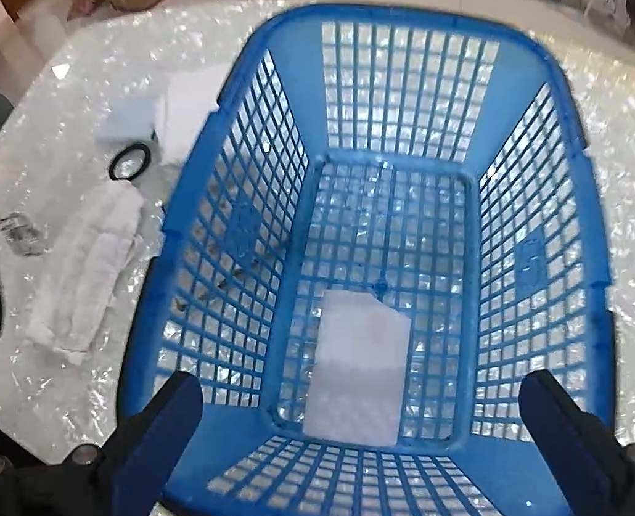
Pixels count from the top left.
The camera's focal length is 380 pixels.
- How far from the camera would you say pixel 610,132 is, in millimetres?
- 328 mm
- Which is at less depth: pixel 216,166 or pixel 588,137?
- pixel 216,166
- depth from camera for pixel 87,425
[millimetres]
- 262 mm
- Find the real distance, not the image one, between pixel 527,55 and pixel 216,166. [millimetres]
- 216 mm
- how far away is pixel 531,219 from the camera in this shot
[millimetres]
- 211 mm
